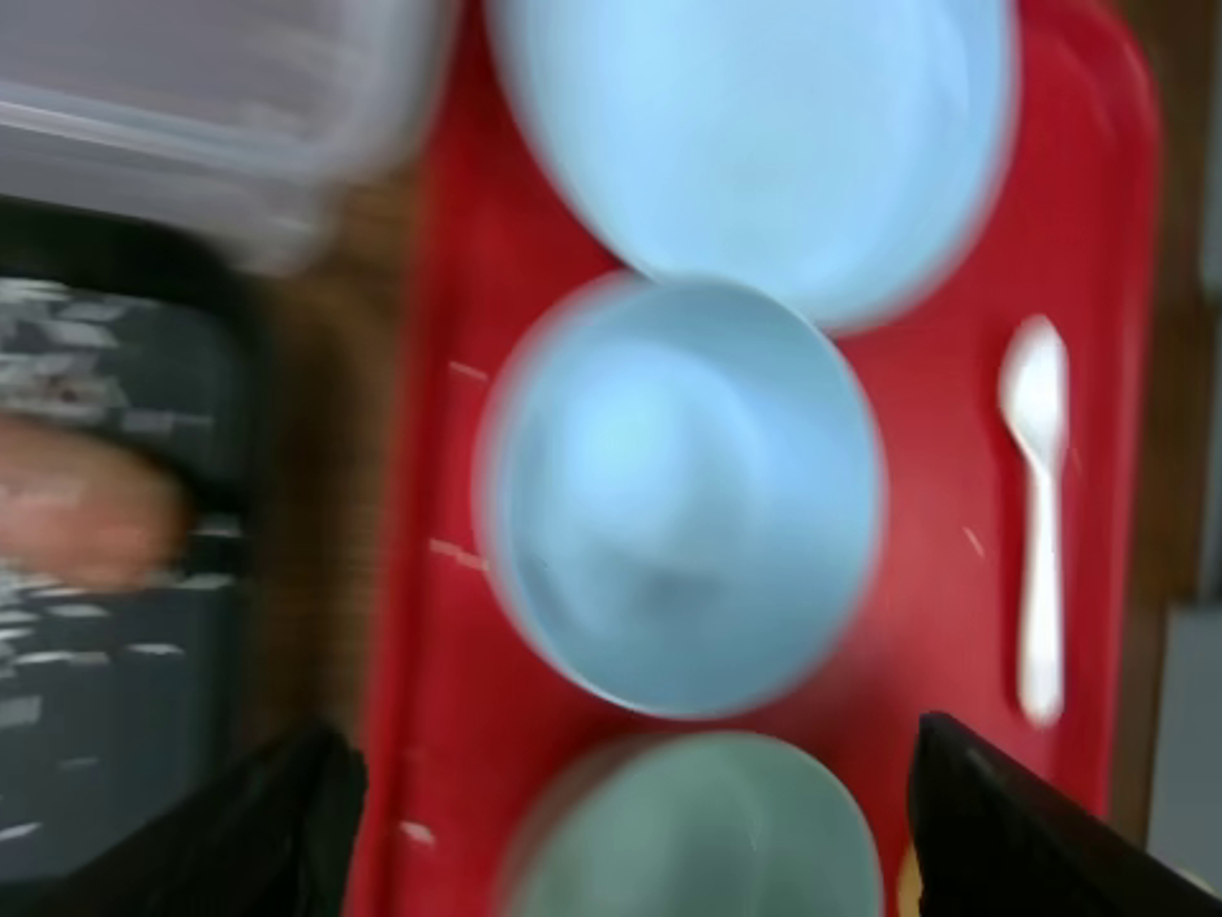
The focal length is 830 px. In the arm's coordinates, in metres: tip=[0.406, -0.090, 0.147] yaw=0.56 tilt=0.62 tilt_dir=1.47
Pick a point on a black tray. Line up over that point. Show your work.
Black tray: pixel (138, 714)
Going straight down, the gripper lands at: (414, 589)
Error right in the picture ≈ -0.068 m
Error up in the picture ≈ -0.031 m
Picture right, in the arm's axes = (cos(yaw), sin(yaw)) = (cos(0.56), sin(0.56)) = (0.847, 0.531)
Picture up, in the arm's axes = (-sin(yaw), cos(yaw)) = (-0.531, 0.847)
Move = error right * picture right + error up * picture up = -0.068 * (0.847, 0.531) + (-0.031) * (-0.531, 0.847) = (-0.041, -0.062) m
Target = tip + move = (0.406, -0.090) + (-0.041, -0.062) = (0.365, -0.152) m
Distance to move = sqrt((-0.041)^2 + (-0.062)^2) = 0.074 m
Lined up to begin with (within 0.02 m)? 0.074 >= 0.02, so no
